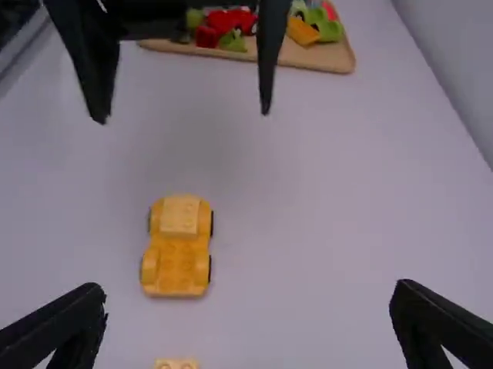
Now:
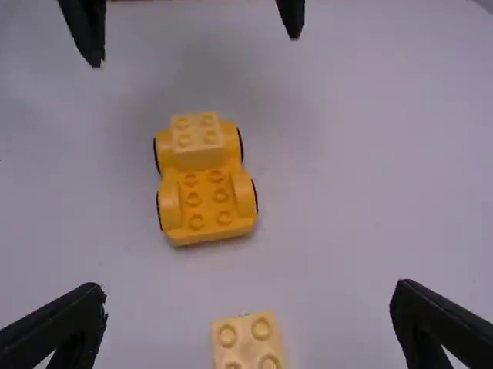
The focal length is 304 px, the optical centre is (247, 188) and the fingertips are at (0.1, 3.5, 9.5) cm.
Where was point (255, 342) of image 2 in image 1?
out of view
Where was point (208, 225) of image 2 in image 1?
[172, 287]
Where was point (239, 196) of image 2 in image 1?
[197, 269]
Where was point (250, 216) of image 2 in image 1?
[202, 286]
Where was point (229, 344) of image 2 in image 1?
out of view
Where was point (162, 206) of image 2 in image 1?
[144, 265]
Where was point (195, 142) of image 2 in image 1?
[175, 225]
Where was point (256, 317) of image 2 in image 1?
[184, 363]
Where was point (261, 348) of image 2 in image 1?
out of view
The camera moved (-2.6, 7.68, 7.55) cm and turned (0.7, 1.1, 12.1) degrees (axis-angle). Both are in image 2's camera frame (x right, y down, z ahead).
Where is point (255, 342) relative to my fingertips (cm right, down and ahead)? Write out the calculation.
Same point in image 1: out of view, so can't triangulate
Estimated depth ≈ 13.7 cm
Right of the camera = (x - centre x) * depth / focal length = (255 - 247) * 13.7 / 304 = 0.4 cm
Down from the camera = (y - centre y) * depth / focal length = (342 - 188) * 13.7 / 304 = 6.9 cm
Offset = (right, down, depth) - fingertips = (0.4, 6.9, 13.7) - (0.1, 3.5, 9.5) = (0.3, 3.4, 4.2) cm
Would closing now pinch that exact spot? no
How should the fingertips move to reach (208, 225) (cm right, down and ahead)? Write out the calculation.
Same point in image 1: (172, 287)
Lens distortion: small
With the camera's turn undone = (172, 287) rotated by (-0.7, -1.1, -12.1) degrees = (189, 306)
Disparity in y = 306 - 225 = 81 px
Pixels from centre = 306 - 188 = 118 px
Depth = (focal length * move down - pixels from centre * move ahead) / disparity = (304 * 7.68 - 118 * 7.55) / 81 = (2334.72 - 890.9) / 81 = 1443.82 / 81 = 17.8 cm
Right of the camera = (x - centre x) * depth / focal length = (208 - 247) * 17.8 / 304 = -2.3 cm
Down from the camera = (y - centre y) * depth / focal length = (225 - 188) * 17.8 / 304 = 2.2 cm
Offset = (right, down, depth) - fingertips = (-2.3, 2.2, 17.8) - (0.1, 3.5, 9.5) = (-2.4, -1.3, 8.3) cm
Would closing now pinch that exact spot? no
